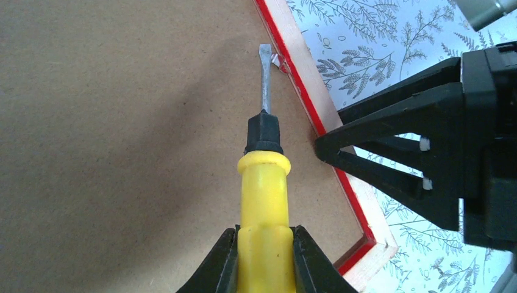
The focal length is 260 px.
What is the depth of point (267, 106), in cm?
10.9
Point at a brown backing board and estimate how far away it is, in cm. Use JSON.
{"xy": [130, 74], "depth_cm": 12.9}
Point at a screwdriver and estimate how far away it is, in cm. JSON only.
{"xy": [264, 235], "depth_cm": 7.8}
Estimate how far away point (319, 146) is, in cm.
16.4
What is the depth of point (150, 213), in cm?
12.5
